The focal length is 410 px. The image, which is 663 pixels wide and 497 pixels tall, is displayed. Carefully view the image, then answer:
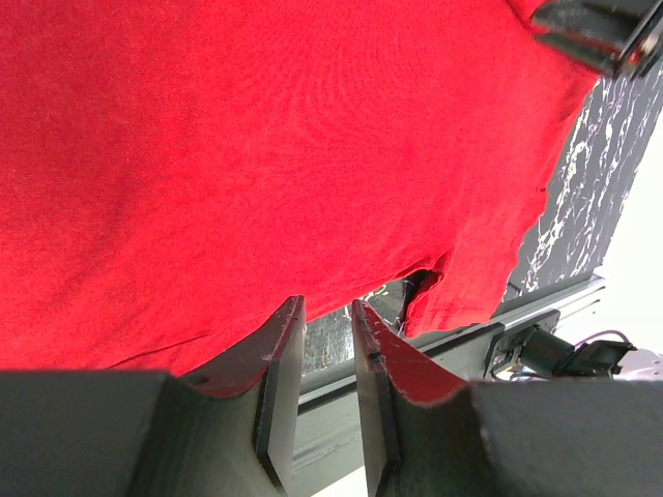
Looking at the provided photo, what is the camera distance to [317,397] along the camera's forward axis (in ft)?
1.26

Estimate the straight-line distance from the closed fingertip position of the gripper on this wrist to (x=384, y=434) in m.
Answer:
0.08

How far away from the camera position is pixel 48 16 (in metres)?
0.17

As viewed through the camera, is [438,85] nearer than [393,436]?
No

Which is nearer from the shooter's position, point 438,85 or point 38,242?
point 38,242

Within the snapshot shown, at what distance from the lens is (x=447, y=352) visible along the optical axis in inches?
19.63

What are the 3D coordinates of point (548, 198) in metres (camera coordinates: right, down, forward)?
(0.279, -0.070, 0.519)

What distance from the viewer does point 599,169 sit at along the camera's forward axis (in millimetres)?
584

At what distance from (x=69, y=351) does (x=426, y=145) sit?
293 millimetres

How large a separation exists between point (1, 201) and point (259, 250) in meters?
0.14

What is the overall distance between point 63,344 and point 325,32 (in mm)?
240

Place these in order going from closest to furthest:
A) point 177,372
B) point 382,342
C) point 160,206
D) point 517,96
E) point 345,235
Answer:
point 382,342 → point 160,206 → point 177,372 → point 345,235 → point 517,96

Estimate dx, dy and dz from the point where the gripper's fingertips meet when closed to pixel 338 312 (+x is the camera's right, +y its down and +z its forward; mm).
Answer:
(6, 33, 203)

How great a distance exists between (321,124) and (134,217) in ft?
0.43

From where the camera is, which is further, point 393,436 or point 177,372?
point 177,372

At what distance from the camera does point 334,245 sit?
1.042 feet

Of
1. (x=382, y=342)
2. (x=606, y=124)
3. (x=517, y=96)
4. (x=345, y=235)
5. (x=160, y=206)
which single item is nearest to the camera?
(x=382, y=342)

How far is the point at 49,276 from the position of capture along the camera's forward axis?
0.21 m

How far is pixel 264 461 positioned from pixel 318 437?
35.0cm

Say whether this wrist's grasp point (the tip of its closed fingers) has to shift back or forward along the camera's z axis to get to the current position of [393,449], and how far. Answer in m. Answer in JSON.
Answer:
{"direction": "back", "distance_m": 0.088}

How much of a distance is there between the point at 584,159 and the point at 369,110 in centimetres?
40.6

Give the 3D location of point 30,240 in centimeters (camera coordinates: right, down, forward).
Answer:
(-14.9, -0.6, 19.7)

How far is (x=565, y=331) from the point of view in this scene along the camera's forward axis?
2.478 feet

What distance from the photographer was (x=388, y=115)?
0.30 metres

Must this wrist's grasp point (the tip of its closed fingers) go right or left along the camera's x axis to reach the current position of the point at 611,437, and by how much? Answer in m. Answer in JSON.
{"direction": "right", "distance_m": 0.024}

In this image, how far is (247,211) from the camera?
10.33 inches

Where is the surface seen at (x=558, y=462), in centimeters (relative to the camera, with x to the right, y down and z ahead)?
(1.7, 1.6, 3.0)
